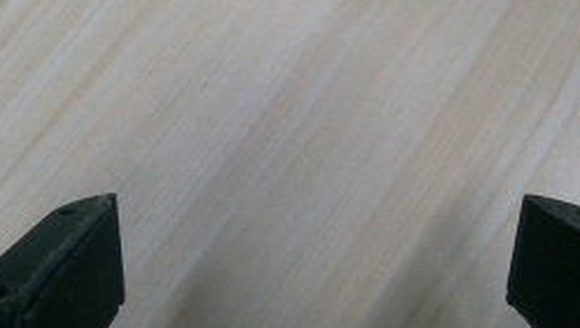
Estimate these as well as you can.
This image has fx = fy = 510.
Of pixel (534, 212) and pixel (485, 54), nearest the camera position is pixel (534, 212).
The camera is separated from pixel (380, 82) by 137 millimeters.
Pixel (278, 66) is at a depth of 140 millimeters.
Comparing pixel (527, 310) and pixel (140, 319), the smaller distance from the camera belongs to pixel (527, 310).
